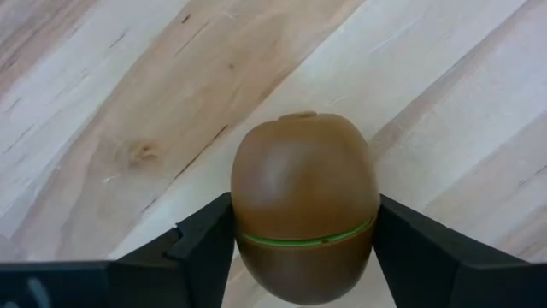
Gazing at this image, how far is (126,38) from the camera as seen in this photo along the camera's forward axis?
0.344 feet

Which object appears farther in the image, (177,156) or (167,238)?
(177,156)

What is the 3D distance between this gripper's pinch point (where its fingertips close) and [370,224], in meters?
0.028

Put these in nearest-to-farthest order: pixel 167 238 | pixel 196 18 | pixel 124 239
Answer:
pixel 167 238, pixel 196 18, pixel 124 239

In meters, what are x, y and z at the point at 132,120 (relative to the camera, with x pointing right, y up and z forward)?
(-0.059, 0.015, 0.113)

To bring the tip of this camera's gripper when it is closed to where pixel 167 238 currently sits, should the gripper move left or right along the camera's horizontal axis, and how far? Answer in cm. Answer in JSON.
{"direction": "left", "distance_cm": 3.7}

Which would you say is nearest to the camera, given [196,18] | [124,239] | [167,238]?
[167,238]

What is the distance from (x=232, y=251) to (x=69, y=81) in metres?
0.092

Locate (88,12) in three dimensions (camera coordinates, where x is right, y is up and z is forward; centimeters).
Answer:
(-7.0, 5.4, 10.2)

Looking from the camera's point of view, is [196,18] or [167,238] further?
[196,18]

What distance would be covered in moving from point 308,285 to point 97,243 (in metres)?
0.100

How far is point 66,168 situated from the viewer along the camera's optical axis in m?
0.117

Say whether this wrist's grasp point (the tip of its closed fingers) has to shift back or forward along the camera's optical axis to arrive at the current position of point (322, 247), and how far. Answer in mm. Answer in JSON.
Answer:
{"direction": "back", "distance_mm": 24}

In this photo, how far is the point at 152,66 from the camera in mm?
108

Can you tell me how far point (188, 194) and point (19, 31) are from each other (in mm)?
87

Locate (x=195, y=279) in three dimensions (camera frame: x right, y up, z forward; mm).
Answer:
(-20, -30, 67)

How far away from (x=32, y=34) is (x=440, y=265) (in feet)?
0.502

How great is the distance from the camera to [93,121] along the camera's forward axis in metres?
0.112

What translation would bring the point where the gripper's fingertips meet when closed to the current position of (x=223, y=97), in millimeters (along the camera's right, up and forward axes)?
(-31, 43, 3)

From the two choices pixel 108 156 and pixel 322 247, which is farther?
pixel 108 156

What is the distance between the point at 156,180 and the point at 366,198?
87 mm

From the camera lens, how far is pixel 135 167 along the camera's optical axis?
4.66 inches

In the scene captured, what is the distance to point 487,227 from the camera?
135mm

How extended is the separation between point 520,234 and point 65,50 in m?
0.221

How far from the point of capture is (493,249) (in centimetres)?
6.4

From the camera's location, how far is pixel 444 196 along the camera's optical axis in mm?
129

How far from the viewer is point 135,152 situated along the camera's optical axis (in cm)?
11.7
